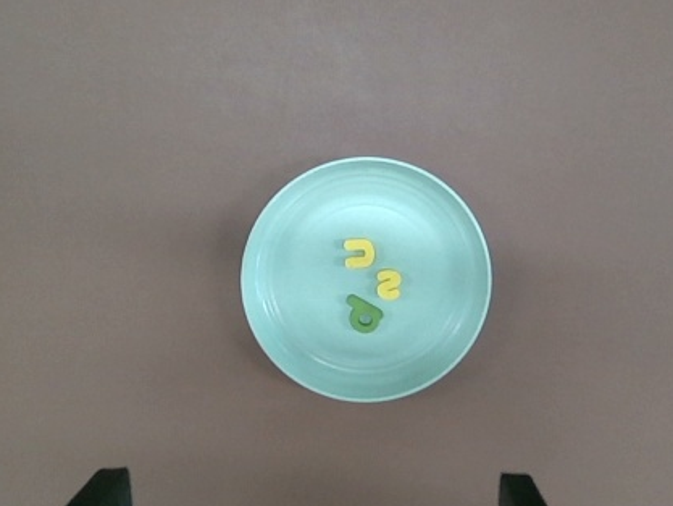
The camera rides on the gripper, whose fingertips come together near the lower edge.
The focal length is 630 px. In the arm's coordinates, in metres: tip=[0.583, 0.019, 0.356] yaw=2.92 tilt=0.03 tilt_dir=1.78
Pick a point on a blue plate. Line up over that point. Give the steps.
Blue plate: at (367, 270)
Where the gripper would land: (338, 271)
Gap right in the image ≈ 0.023 m
Gap up in the image ≈ 0.000 m
Image right, in the arm's axes = (cos(yaw), sin(yaw)) = (cos(2.92), sin(2.92)) = (-0.976, 0.220)
Image up, in the arm's axes = (-sin(yaw), cos(yaw)) = (-0.220, -0.976)
Move = gap right · image right + gap up · image up = 0.023 · (-0.976, 0.220) + 0.000 · (-0.220, -0.976) = (-0.022, 0.005) m
Target = tip + move = (0.583, 0.019) + (-0.022, 0.005) = (0.561, 0.024) m
Distance to move = √((-0.022)² + 0.005²) = 0.023 m
Lined up to begin with (within 0.02 m)? 0.023 ≥ 0.02, so no
